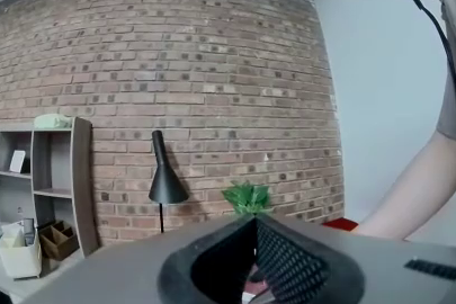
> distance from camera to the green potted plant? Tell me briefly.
693 millimeters or so.
